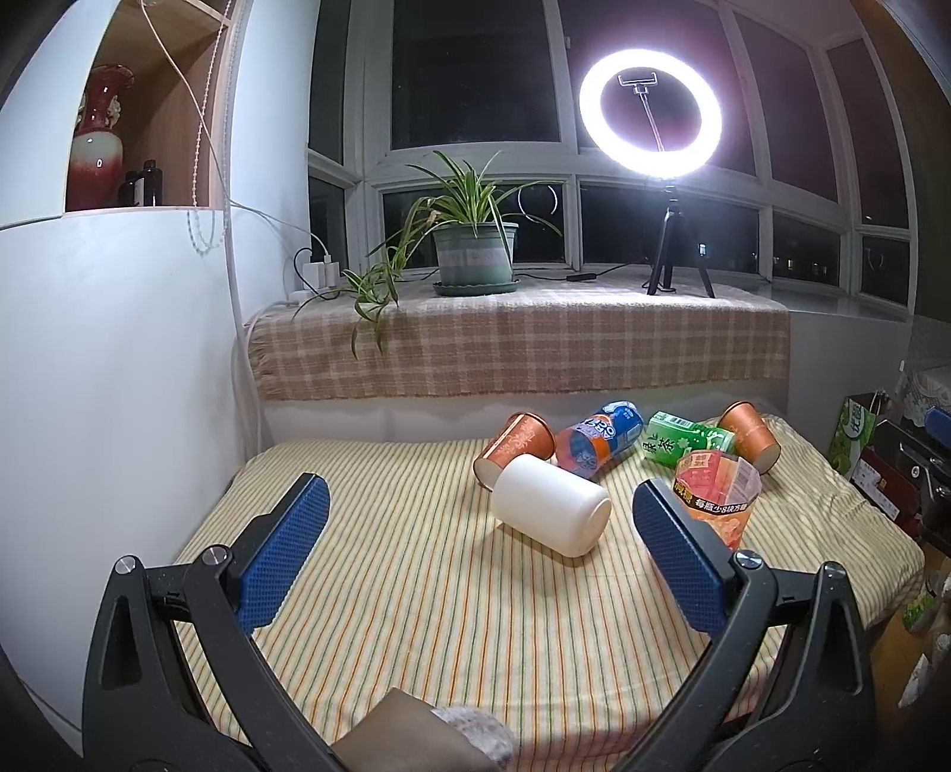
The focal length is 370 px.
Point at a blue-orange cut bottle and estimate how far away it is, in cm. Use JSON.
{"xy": [601, 440], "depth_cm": 40.1}
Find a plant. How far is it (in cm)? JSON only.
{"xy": [473, 250], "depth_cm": 55.6}
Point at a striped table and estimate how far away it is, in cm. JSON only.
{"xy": [416, 594], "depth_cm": 26.8}
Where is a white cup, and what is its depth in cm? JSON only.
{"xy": [551, 512], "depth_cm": 28.9}
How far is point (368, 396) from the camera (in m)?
0.54
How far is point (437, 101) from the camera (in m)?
1.02
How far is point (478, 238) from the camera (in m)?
0.55
